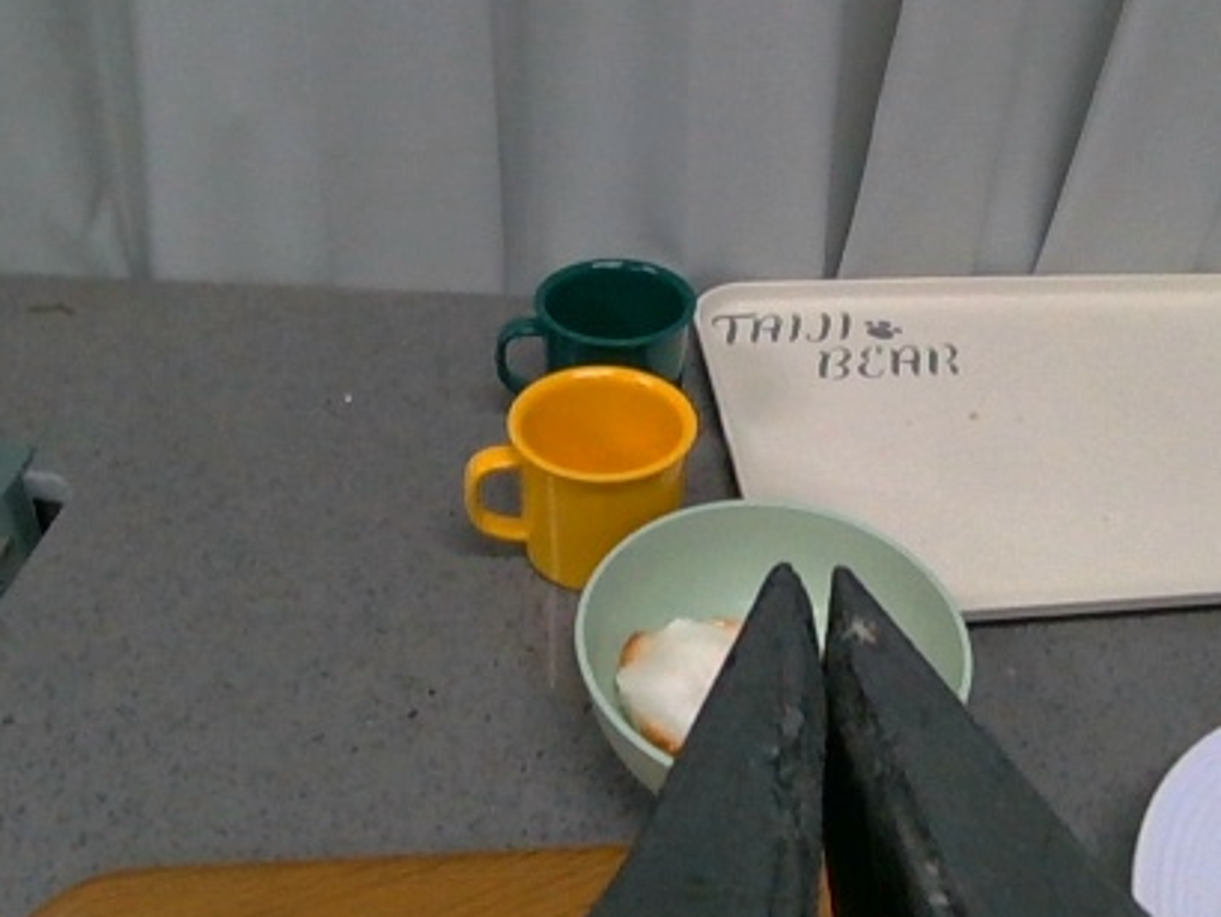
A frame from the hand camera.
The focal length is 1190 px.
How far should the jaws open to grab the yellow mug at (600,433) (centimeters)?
7.4 cm
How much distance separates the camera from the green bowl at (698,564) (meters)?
0.455 m
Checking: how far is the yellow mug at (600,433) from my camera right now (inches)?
20.1 in
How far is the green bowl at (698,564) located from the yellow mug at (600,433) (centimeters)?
8.4 cm
